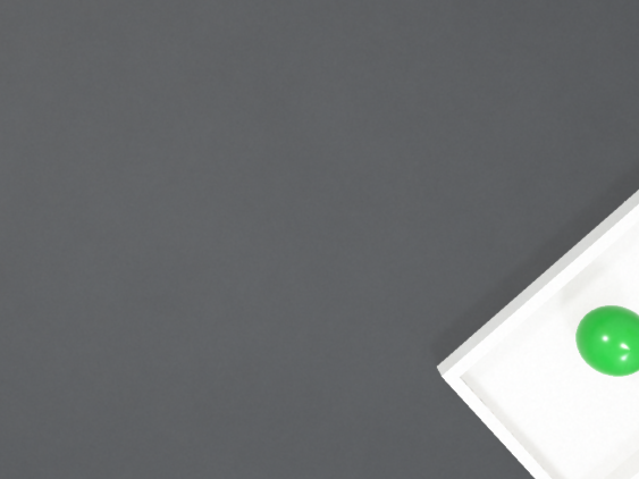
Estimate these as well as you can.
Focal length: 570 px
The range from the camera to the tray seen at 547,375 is 370 mm.
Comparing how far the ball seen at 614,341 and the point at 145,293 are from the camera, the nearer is the ball seen at 614,341.
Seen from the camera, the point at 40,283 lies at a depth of 380 mm.
